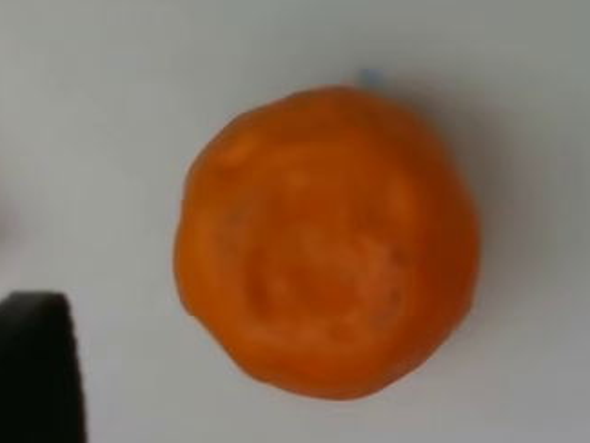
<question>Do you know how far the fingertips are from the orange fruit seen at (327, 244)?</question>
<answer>13.4 centimetres.</answer>
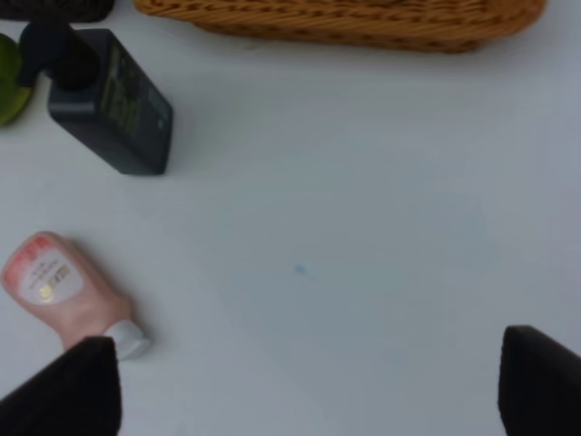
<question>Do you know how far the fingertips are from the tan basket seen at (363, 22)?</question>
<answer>30.8 centimetres.</answer>
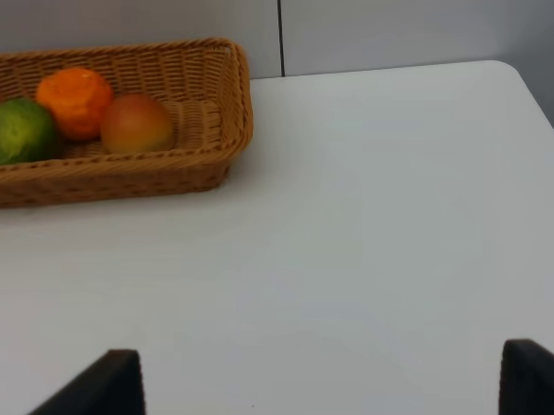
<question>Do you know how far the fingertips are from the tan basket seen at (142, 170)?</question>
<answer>40.1 centimetres.</answer>
